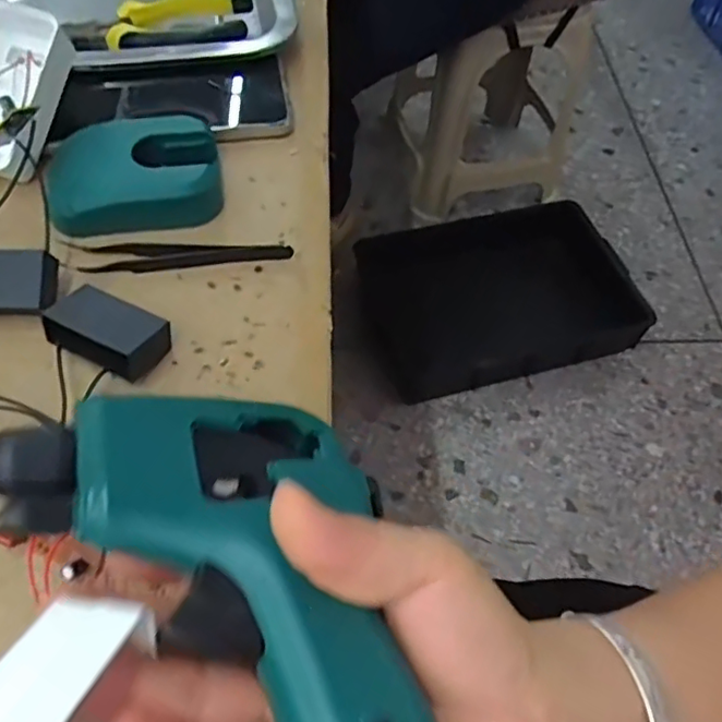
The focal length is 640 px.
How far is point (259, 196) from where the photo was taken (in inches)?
14.36

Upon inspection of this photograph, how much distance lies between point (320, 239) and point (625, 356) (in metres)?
1.079

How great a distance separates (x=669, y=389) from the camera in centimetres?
123.4

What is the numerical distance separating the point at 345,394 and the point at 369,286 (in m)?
0.238

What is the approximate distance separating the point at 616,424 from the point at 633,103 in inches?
42.46

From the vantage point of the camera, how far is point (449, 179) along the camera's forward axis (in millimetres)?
1419

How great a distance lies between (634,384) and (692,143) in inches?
33.56

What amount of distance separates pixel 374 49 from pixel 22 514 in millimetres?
1331

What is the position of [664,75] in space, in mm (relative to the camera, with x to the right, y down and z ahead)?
(907, -852, 1907)

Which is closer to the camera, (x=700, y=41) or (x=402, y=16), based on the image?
(x=402, y=16)

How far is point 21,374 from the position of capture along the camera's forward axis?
29.2 centimetres

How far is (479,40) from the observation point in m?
1.187

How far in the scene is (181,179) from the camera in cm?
33.7

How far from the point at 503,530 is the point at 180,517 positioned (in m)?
0.960

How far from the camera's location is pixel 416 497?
109.5 cm

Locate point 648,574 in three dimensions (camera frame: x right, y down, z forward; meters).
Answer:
(0.465, 0.345, 1.033)

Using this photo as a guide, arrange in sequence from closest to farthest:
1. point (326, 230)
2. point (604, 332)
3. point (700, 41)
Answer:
point (326, 230), point (604, 332), point (700, 41)

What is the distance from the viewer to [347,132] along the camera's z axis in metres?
1.176

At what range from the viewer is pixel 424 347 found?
1.288 metres

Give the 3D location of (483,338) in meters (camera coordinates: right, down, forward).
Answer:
(0.243, -0.044, 1.263)

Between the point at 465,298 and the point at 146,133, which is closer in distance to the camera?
the point at 146,133

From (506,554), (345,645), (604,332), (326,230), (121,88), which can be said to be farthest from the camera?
(604,332)

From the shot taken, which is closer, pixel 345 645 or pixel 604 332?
pixel 345 645
